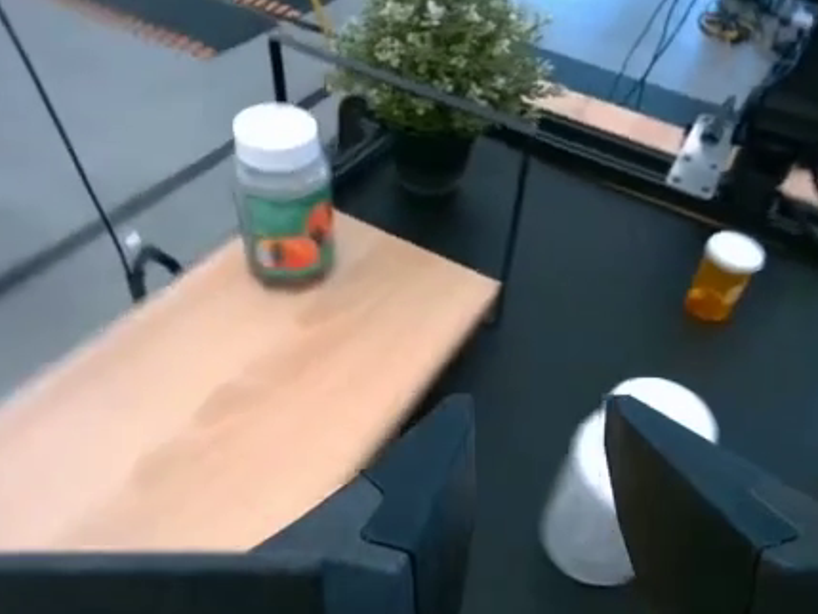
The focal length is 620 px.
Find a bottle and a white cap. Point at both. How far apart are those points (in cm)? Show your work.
Bottle: at (283, 176), depth: about 37.8 cm
White cap: at (275, 128), depth: about 37.9 cm
Difference in the image plane: about 3.0 cm
Depth difference = 37.9 - 37.8 = 0.1 cm
Distance = sqrt(difference in the image plane^2 + depth difference^2) = sqrt(3.0^2 + 0.1^2) = 3.0 cm
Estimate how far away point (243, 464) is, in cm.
34.4
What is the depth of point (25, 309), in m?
1.506
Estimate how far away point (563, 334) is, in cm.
51.4
